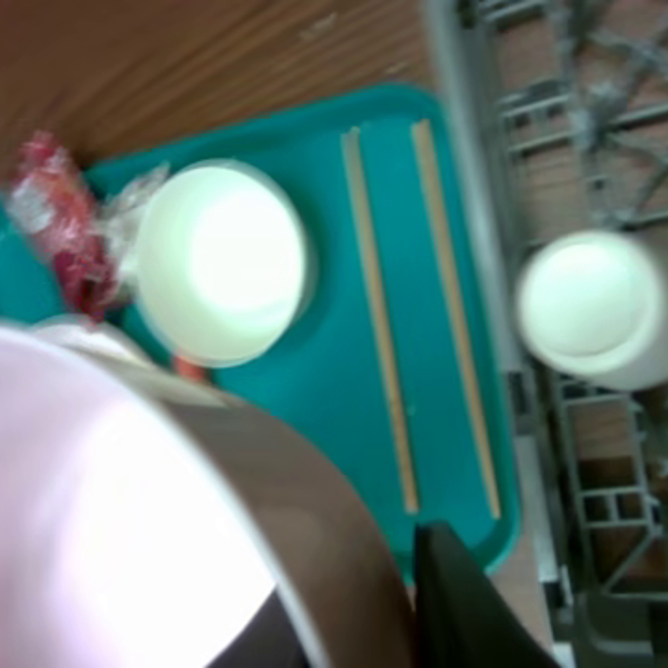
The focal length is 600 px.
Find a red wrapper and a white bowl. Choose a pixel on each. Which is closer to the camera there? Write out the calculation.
Red wrapper: pixel (49, 201), depth ~ 42.6 cm
White bowl: pixel (223, 240), depth ~ 38.2 cm
Depths: 38.2 < 42.6
Closer to the camera: white bowl
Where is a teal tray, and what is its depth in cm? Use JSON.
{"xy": [312, 381], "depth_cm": 40.1}
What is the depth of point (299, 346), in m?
0.401
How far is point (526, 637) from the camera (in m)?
0.059
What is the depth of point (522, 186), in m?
0.337
